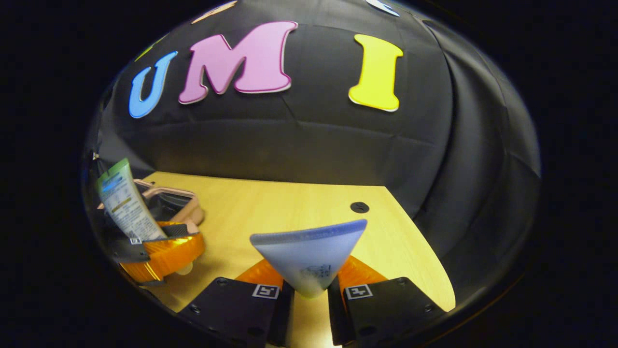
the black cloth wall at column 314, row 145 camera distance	43cm.
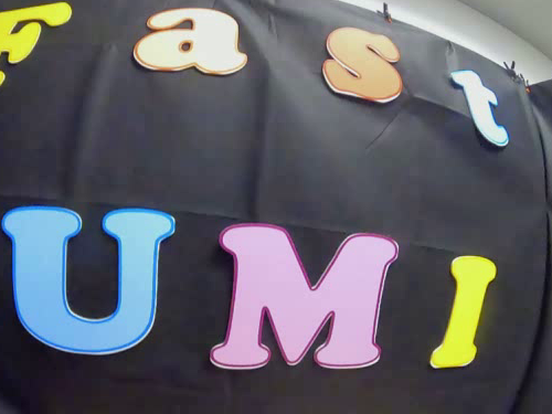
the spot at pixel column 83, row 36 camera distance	59cm.
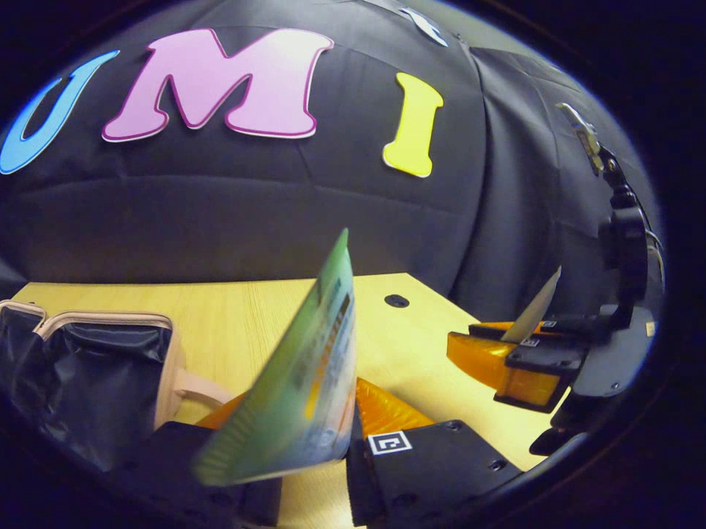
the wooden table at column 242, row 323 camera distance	33cm.
